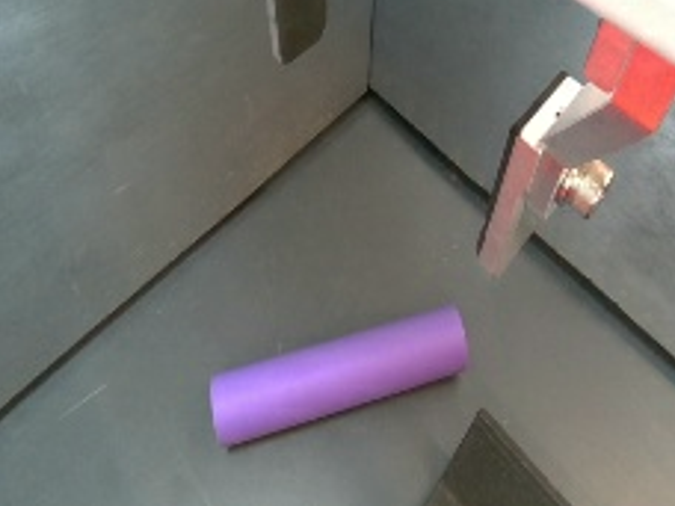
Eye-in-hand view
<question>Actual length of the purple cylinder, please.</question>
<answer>0.149 m.</answer>
